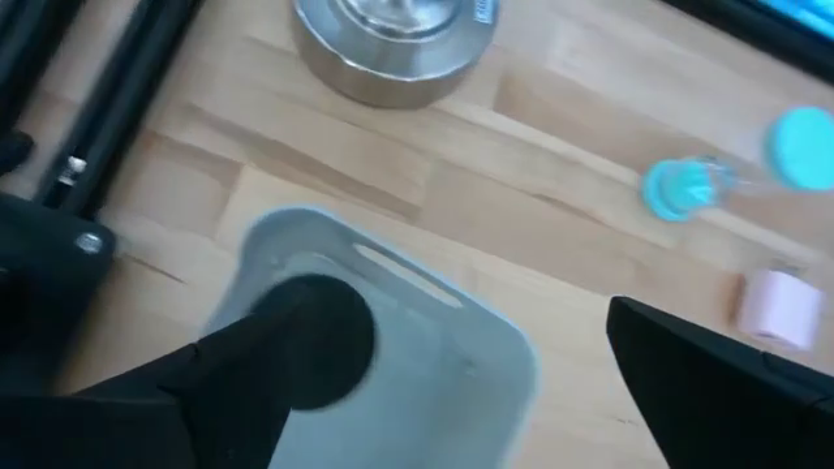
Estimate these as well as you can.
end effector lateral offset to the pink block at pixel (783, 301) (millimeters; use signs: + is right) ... 238
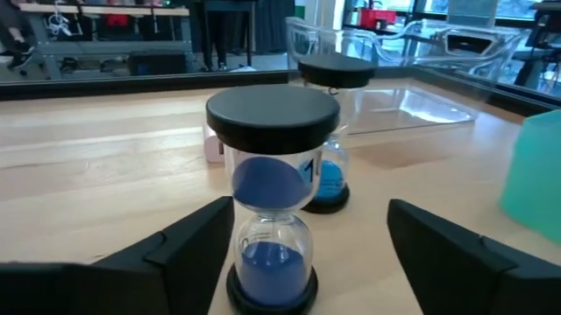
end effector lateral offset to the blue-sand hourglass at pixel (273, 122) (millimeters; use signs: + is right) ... -13
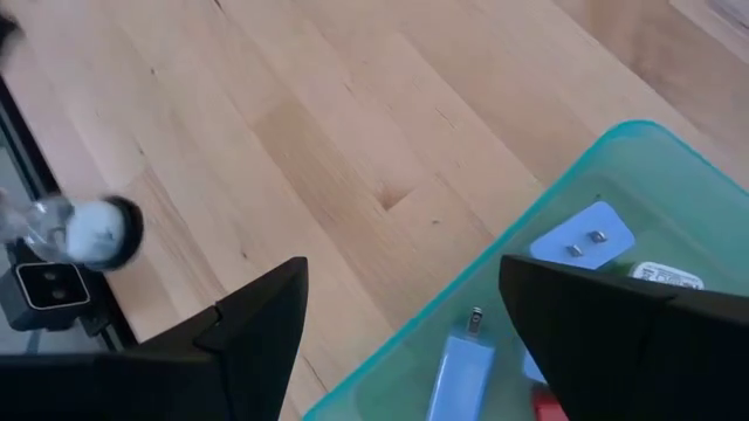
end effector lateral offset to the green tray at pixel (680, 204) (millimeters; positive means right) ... 181
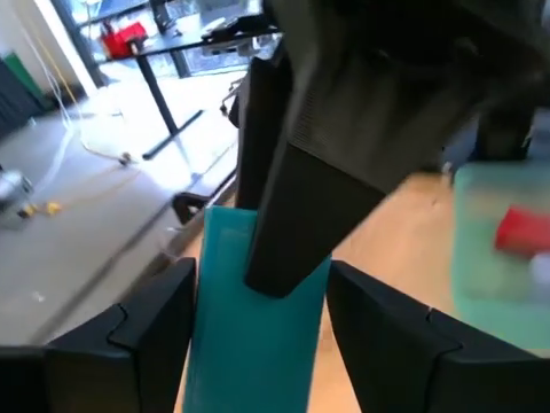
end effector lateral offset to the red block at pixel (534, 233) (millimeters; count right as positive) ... 295
